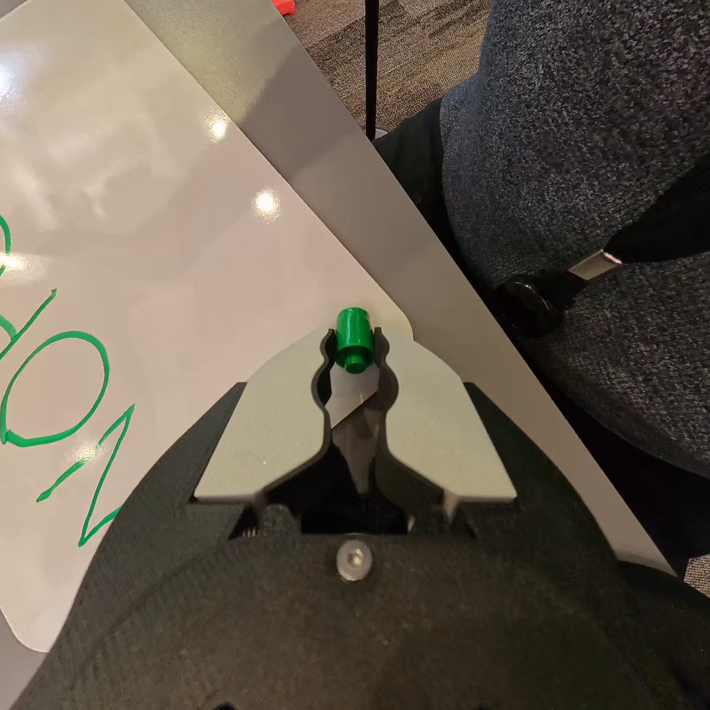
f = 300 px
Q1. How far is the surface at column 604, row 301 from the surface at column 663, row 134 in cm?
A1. 5.5 centimeters

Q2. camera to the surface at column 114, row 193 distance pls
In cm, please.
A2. 16.5 centimeters

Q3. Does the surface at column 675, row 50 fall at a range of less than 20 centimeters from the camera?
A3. yes

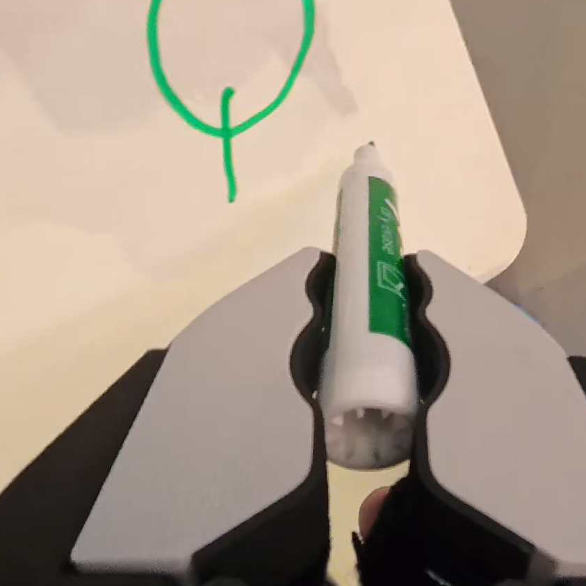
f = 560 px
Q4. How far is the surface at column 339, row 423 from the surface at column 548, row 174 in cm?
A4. 17.1 centimeters

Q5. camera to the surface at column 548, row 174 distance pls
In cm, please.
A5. 21.3 centimeters

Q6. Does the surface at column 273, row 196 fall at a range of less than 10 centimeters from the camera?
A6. no

